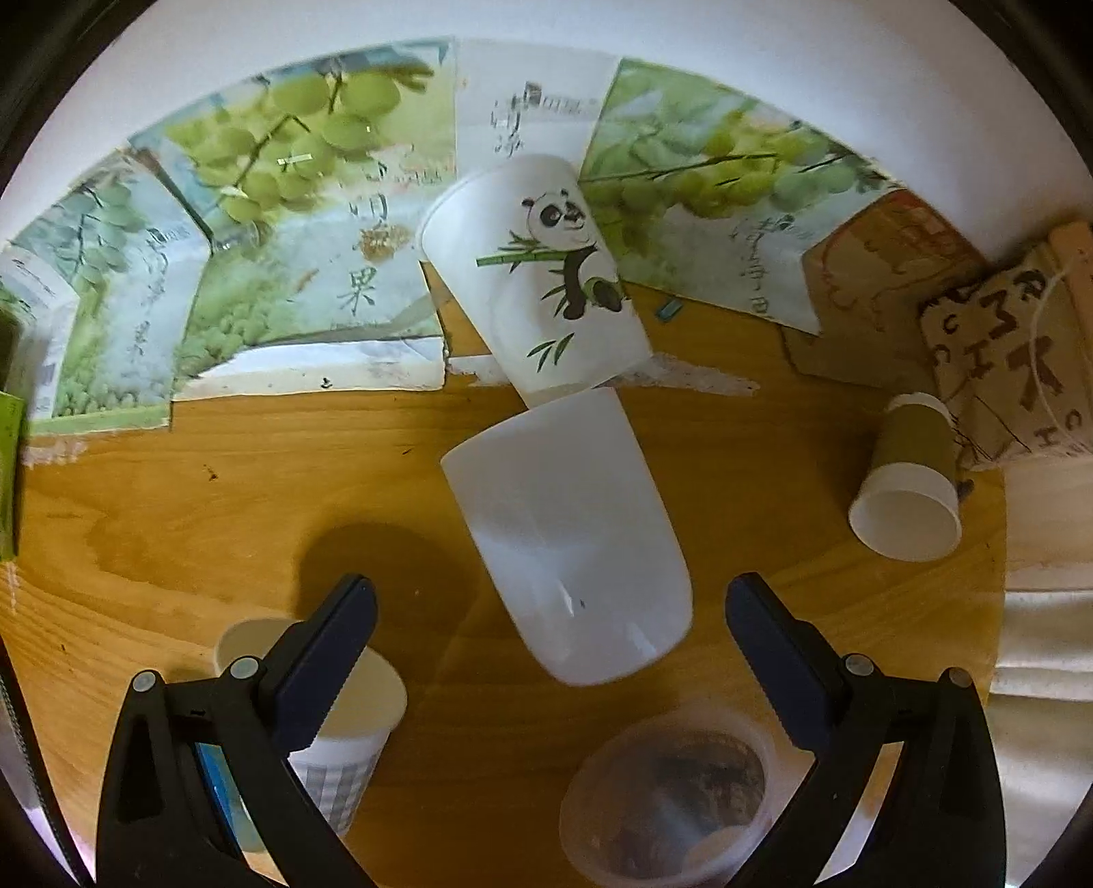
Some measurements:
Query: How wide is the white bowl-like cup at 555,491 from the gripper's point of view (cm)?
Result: about 6.0 centimetres
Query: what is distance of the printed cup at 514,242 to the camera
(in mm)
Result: about 122 millimetres
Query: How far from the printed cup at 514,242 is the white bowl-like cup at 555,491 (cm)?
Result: about 8.0 centimetres
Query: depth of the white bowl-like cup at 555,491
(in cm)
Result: about 12.1 centimetres
